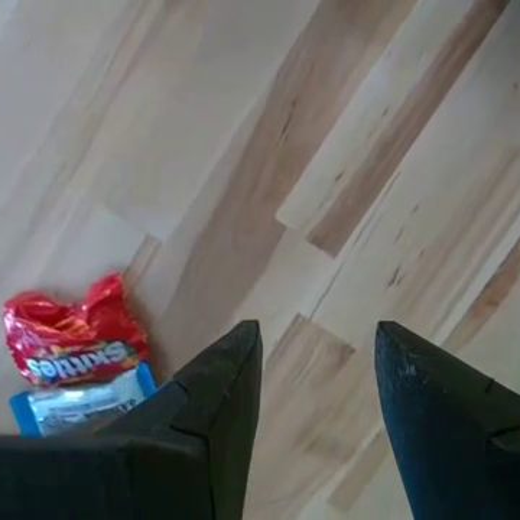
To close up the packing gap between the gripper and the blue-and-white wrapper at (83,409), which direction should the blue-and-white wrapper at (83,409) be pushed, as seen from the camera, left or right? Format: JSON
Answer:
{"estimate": "right"}
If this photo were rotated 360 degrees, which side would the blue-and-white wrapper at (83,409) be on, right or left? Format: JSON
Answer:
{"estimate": "left"}
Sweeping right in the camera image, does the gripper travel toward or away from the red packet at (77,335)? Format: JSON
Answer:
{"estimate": "away from"}
